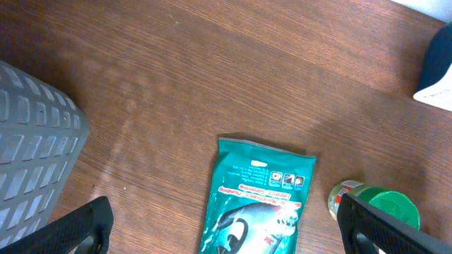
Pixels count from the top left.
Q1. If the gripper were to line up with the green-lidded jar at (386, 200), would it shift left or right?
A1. Right.

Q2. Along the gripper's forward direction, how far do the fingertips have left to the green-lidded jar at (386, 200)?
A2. Roughly 124 millimeters.

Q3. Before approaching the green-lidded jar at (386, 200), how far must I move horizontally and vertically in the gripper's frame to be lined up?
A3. 181 millimeters to the right / 114 millimeters down.

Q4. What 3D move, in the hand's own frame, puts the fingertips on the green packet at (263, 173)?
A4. 50 millimeters to the right / 122 millimeters down / 181 millimeters forward.

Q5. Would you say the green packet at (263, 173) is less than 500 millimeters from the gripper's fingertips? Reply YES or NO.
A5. YES.

